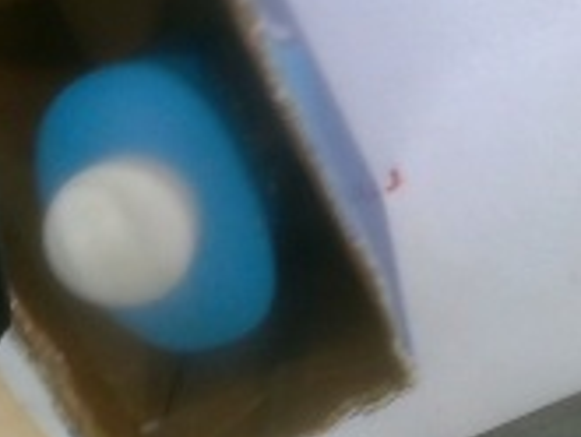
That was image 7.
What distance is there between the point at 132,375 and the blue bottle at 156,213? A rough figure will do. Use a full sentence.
distance from the point at 132,375 to the blue bottle at 156,213 is roughly 11cm

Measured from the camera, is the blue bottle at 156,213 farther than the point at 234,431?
no

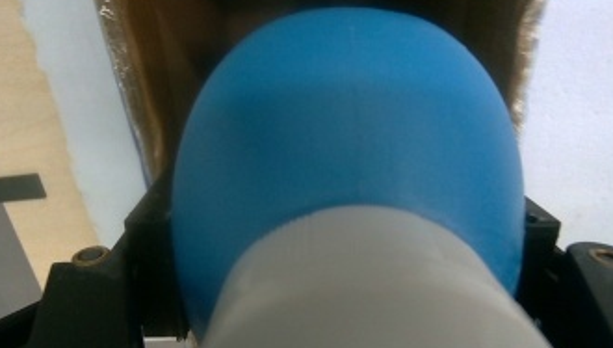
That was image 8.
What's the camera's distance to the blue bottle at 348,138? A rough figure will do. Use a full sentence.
In camera coordinates, the blue bottle at 348,138 has a depth of 8cm.

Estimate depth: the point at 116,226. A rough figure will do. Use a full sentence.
Relative to the camera, the point at 116,226 sits at a depth of 30cm.

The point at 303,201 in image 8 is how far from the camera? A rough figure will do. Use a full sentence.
The estimated depth of the point at 303,201 in image 8 from the camera is 8cm.

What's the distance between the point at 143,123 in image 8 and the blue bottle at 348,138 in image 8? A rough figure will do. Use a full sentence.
The point at 143,123 in image 8 and the blue bottle at 348,138 in image 8 sit about 5cm from each other.

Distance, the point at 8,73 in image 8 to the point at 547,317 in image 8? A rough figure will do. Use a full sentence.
The point at 8,73 in image 8 and the point at 547,317 in image 8 sit about 32cm from each other.

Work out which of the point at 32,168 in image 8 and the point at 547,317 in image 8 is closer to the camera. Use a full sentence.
Between the point at 32,168 in image 8 and the point at 547,317 in image 8, the one closer to the camera is the point at 547,317 in image 8.

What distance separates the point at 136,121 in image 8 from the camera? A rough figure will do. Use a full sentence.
The point at 136,121 in image 8 sits 10cm from the camera.

